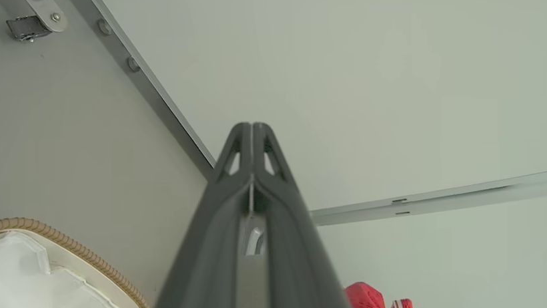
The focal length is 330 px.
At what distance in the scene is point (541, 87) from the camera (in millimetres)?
617

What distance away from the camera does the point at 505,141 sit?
2.354ft

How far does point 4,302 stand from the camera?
0.368m

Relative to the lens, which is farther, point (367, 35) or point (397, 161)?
point (397, 161)

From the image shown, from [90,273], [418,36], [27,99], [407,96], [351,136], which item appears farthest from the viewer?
[351,136]

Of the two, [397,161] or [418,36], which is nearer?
[418,36]

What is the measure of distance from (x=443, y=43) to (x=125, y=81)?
65.0 centimetres

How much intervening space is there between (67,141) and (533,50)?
829 millimetres

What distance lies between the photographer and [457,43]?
1.876ft

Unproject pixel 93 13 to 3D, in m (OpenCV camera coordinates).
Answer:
(-0.392, -0.308, 0.641)

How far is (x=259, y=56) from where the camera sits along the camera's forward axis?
623 mm

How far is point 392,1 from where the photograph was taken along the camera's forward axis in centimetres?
53.0

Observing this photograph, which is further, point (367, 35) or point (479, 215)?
point (479, 215)

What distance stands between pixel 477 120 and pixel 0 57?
2.888 feet

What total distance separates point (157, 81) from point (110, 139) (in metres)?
0.160

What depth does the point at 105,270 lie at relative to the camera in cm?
40.8

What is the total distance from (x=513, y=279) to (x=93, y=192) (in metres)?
1.223

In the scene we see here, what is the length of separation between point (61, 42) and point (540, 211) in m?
1.155

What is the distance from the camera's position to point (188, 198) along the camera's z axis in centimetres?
83.7

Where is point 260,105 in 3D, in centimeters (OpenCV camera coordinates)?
(-2.7, -10.9, 70.8)

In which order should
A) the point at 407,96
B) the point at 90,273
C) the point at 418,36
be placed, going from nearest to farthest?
the point at 90,273 < the point at 418,36 < the point at 407,96

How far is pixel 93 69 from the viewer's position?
618 mm

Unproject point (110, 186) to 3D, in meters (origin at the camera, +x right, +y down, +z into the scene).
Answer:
(-0.317, 0.063, 0.614)
